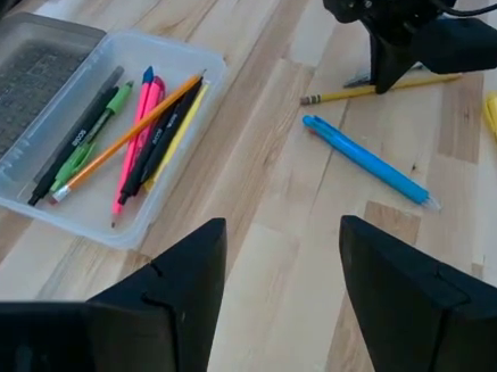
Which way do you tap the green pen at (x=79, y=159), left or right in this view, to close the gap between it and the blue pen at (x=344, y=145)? right
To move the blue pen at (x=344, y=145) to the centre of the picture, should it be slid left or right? left
